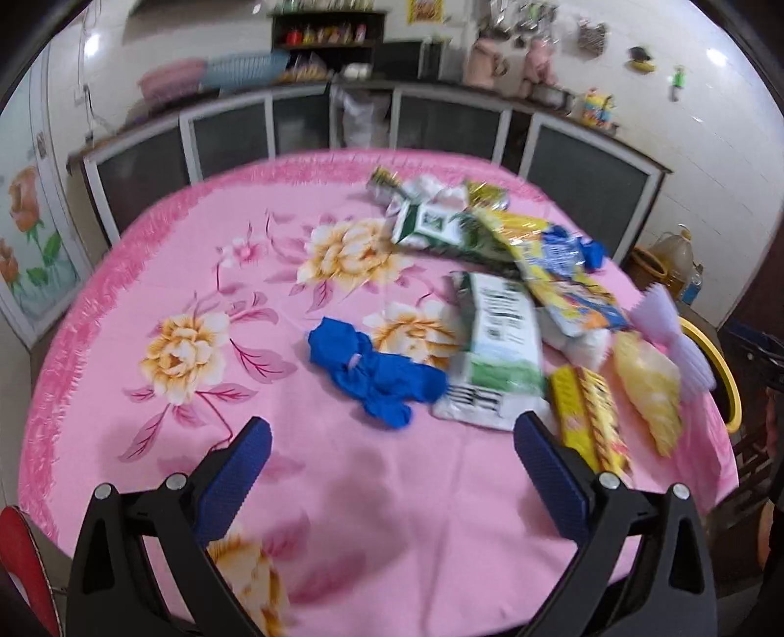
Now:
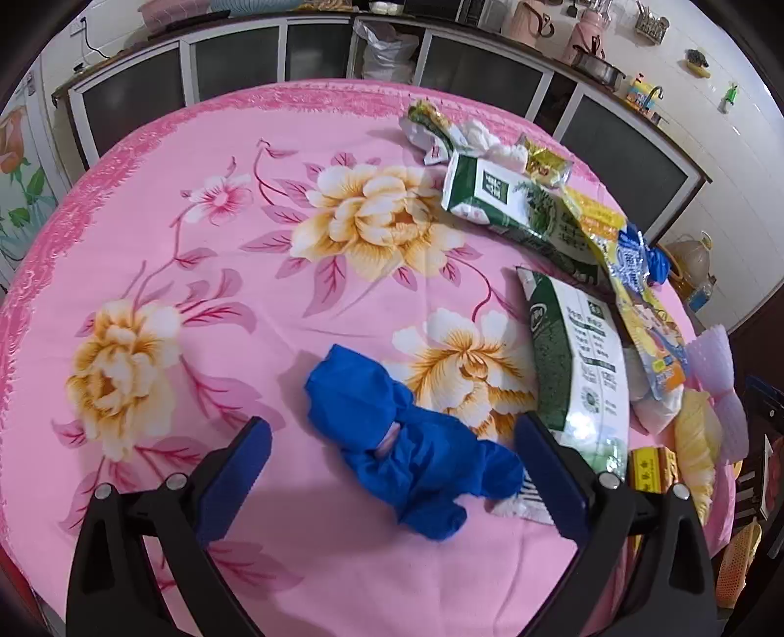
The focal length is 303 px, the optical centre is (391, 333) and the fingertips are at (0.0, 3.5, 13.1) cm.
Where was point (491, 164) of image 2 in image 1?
[433, 206]
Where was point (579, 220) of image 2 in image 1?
[498, 231]
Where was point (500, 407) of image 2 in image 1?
[436, 353]
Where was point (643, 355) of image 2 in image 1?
[551, 308]
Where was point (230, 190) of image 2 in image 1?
[251, 246]
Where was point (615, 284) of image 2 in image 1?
[530, 268]
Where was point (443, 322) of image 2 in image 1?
[395, 309]
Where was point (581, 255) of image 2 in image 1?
[505, 256]
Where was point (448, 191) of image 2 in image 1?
[398, 230]
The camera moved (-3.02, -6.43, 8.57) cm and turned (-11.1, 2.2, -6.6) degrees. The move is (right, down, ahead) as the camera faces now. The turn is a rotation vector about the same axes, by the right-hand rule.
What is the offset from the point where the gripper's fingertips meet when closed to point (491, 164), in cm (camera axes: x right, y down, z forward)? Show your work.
Same point in image 1: (433, 206)
Lens distortion: too large to triangulate
Depth ≈ 21.9 cm
Right of the camera ≈ 8.5 cm
Down from the camera ≈ -14.4 cm
Offset = (right, down, depth) - fingertips = (8.5, -14.4, 21.9) - (0.0, 3.5, 13.1) = (8.5, -17.9, 8.8) cm
If I closed now, would that point be between the fingertips? no
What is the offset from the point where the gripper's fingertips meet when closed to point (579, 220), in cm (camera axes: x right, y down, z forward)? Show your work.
Same point in image 1: (498, 231)
Lens distortion: too large to triangulate
Depth ≈ 19.1 cm
Right of the camera ≈ 14.7 cm
Down from the camera ≈ -8.8 cm
Offset = (right, down, depth) - fingertips = (14.7, -8.8, 19.1) - (0.0, 3.5, 13.1) = (14.7, -12.3, 6.0) cm
If I closed now, would that point be between the fingertips? no
